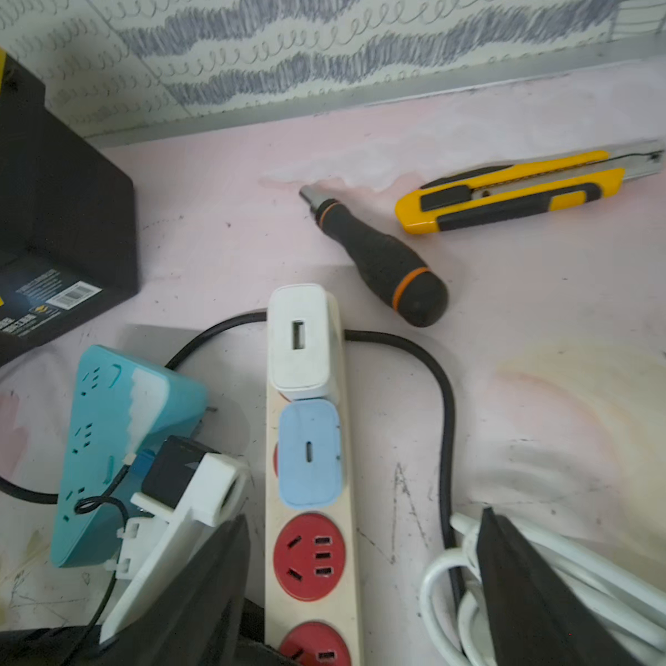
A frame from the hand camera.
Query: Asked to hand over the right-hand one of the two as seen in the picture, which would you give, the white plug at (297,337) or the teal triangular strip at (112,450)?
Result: the white plug
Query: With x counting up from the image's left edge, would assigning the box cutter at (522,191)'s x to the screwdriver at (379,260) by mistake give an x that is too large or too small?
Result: too large
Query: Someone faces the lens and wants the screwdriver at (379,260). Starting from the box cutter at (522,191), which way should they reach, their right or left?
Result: right
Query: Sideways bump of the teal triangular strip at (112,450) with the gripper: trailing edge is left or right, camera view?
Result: right
